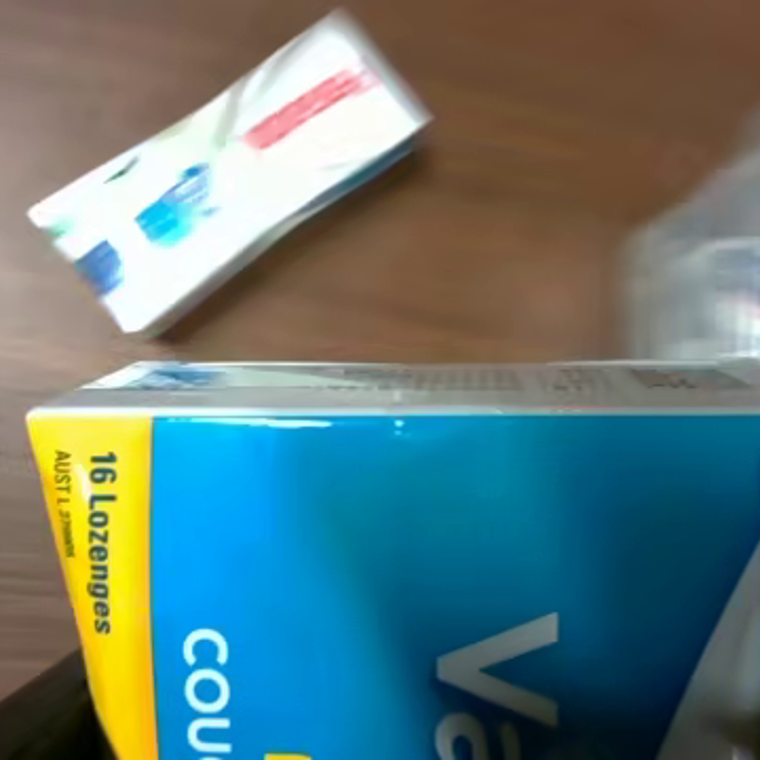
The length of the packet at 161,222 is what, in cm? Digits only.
12.1
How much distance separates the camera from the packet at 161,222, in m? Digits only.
0.215
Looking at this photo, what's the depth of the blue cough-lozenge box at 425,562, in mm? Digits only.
63
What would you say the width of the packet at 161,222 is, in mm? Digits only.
45
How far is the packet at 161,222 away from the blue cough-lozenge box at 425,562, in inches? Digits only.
7.4
